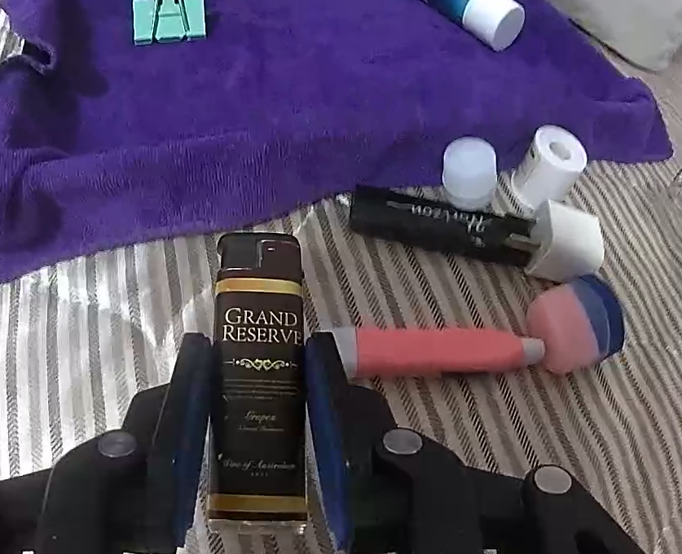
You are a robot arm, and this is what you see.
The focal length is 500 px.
the point at 601,384 or the point at 446,482 in front: the point at 446,482
more distant of the point at 346,20 / the point at 87,98: the point at 346,20
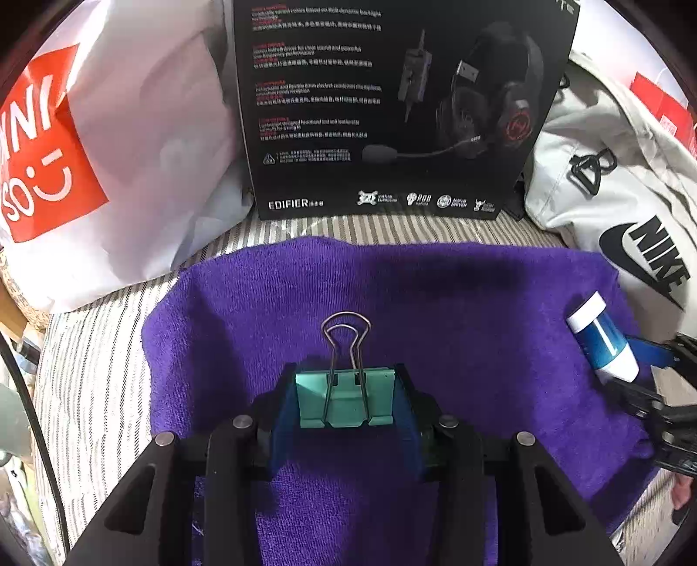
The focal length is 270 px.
the point at 525,224 or the point at 170,420 in front: the point at 170,420
more distant of the point at 237,432 / the point at 311,221: the point at 311,221
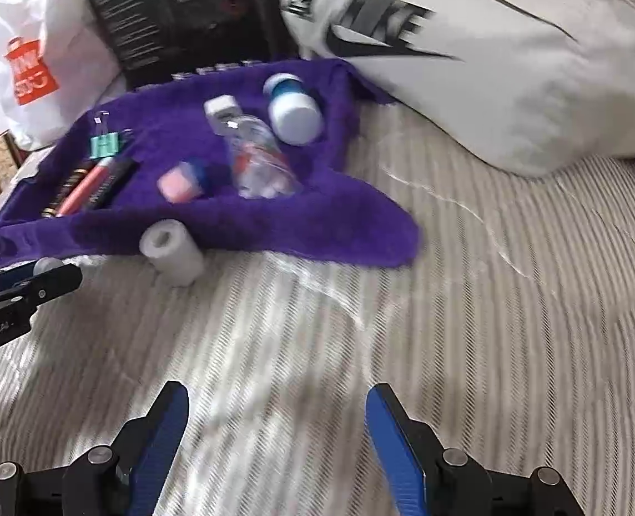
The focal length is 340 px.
the point at 538,272 or the point at 447,437 in front: the point at 447,437
more distant of the point at 138,462 / the point at 72,142: the point at 72,142
